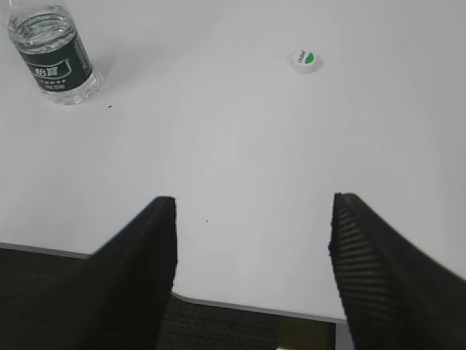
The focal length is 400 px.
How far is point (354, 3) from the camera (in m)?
0.56
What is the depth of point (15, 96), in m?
0.44
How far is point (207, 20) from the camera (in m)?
0.53
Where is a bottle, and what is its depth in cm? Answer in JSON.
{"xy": [44, 35], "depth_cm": 36.5}
